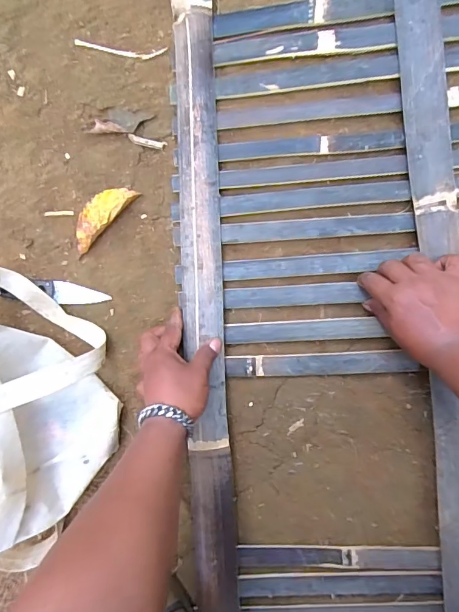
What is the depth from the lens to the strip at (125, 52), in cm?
57.3
